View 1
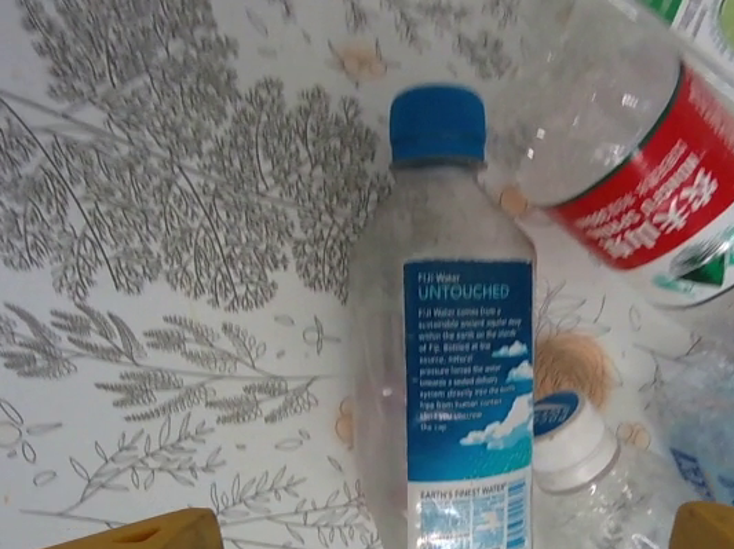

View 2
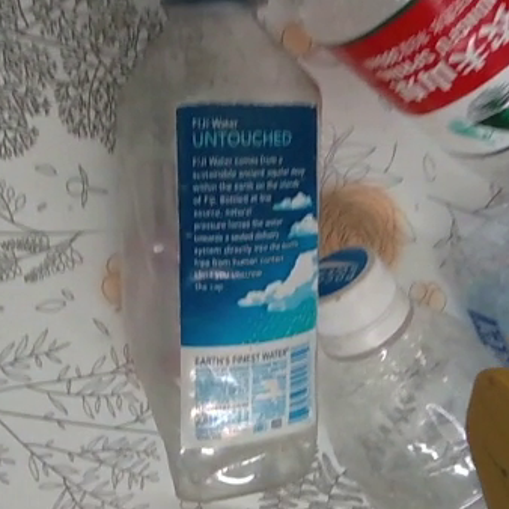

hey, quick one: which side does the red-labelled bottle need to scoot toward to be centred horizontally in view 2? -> left
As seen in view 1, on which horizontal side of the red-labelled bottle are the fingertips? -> left
